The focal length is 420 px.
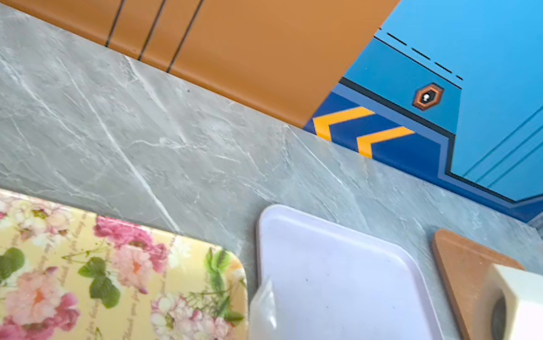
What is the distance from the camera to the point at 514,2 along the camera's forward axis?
493mm

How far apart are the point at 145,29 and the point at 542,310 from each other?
45.3 centimetres

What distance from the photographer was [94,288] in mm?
295

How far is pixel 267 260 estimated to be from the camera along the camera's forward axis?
391 mm

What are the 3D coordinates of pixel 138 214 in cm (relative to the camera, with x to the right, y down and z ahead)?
(-10.9, 3.3, 35.4)

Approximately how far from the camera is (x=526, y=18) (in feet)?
1.671

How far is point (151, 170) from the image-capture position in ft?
1.269

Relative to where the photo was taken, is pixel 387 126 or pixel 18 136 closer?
pixel 18 136

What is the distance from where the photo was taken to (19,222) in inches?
11.61

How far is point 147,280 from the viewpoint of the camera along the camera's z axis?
31.9 cm

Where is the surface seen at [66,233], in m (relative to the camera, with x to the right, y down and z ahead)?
(-0.145, 0.041, 0.308)

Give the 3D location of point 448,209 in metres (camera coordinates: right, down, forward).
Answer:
(0.280, 0.058, 0.657)

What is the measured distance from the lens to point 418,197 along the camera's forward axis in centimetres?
62.6

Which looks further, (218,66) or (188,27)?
(218,66)

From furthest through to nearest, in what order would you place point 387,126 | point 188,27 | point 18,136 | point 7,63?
point 387,126
point 188,27
point 7,63
point 18,136

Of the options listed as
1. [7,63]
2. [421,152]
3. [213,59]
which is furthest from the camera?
[421,152]

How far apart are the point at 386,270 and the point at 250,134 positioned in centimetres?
21.3

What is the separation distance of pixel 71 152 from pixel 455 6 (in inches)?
17.45

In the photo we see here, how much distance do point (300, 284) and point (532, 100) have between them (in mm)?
466

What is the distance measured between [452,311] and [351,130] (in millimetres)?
261

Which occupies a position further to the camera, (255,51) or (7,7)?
(255,51)

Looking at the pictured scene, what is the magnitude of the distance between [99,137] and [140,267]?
121mm

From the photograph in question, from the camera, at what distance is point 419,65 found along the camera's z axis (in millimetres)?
547
